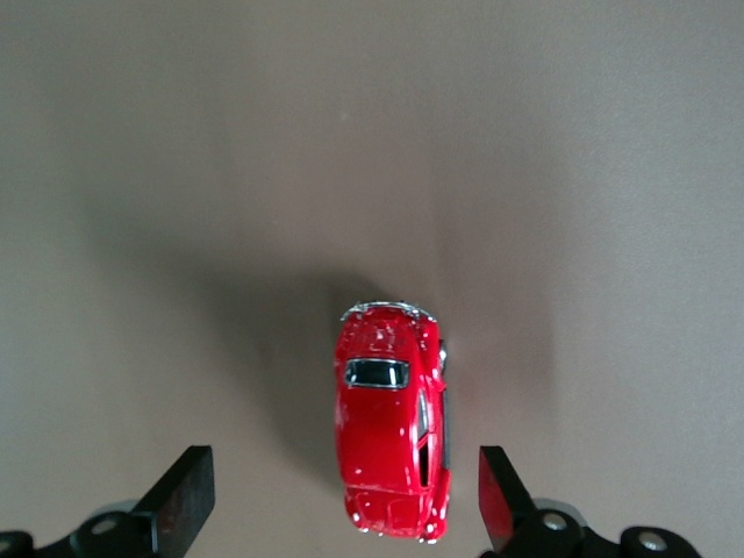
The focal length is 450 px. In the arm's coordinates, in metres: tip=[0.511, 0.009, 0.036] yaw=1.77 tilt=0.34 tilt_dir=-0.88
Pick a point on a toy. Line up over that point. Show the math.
Toy: pixel (391, 353)
Going straight down, the gripper lands at: (347, 454)
Error right in the image ≈ 0.015 m
Error up in the image ≈ 0.039 m
Image right, in the arm's axes = (cos(yaw), sin(yaw)) = (cos(1.77), sin(1.77)) = (-0.198, 0.980)
Image up, in the arm's axes = (-sin(yaw), cos(yaw)) = (-0.980, -0.198)
Move = error right × image right + error up × image up = 0.015 × (-0.198, 0.980) + 0.039 × (-0.980, -0.198) = (-0.041, 0.007) m
Target = tip + move = (0.511, 0.009) + (-0.041, 0.007) = (0.470, 0.016) m
Length of the move = √((-0.041)² + 0.007²) = 0.042 m
Already lined up (within 0.02 m)? 0.042 ≥ 0.02, so no
